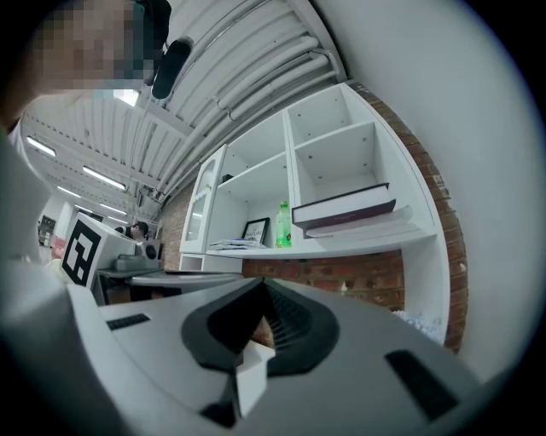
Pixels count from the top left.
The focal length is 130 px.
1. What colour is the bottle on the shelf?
The bottle is bright green.
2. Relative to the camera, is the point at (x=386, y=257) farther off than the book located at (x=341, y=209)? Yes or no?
yes
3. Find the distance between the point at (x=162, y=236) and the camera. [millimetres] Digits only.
2224
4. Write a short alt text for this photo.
Fisheye view from a gripper camera looking towards a white shelving unit against a brick wall, under a white ceiling with pipes.
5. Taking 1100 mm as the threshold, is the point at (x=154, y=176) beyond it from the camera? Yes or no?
yes
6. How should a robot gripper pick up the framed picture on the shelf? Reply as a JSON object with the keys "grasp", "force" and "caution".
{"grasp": "hold the frame by its opposite side edges", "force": "gentle but secure", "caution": "avoid pressing on the front, which may be glass, and avoid knocking nearby items"}
